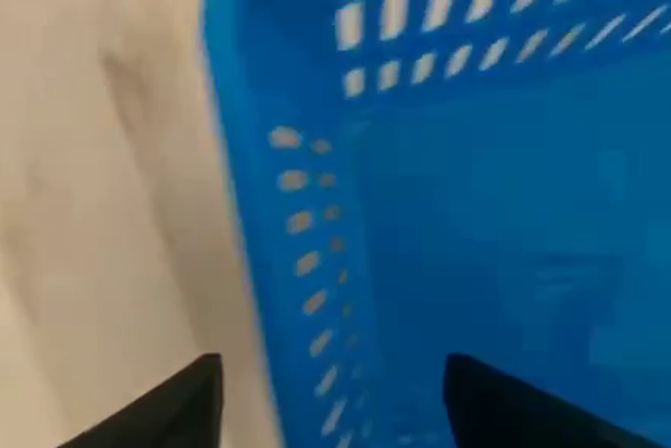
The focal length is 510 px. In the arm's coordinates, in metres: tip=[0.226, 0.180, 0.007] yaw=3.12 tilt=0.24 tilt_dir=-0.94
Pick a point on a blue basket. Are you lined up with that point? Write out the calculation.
Blue basket: at (513, 169)
Going straight down, the gripper lands at: (346, 343)
Error right in the image ≈ 0.038 m
Error up in the image ≈ 0.043 m
Image right, in the arm's axes = (cos(yaw), sin(yaw)) = (cos(3.12), sin(3.12)) = (-1.000, 0.022)
Image up, in the arm's axes = (-sin(yaw), cos(yaw)) = (-0.022, -1.000)
Move = error right × image right + error up × image up = 0.038 × (-1.000, 0.022) + 0.043 × (-0.022, -1.000) = (-0.039, -0.042) m
Goal = tip + move = (0.226, 0.180) + (-0.039, -0.042) = (0.187, 0.138) m
Length of the move = √((-0.039)² + (-0.042)²) = 0.057 m
Lined up (within 0.02 m)? 0.057 ≥ 0.02, so no
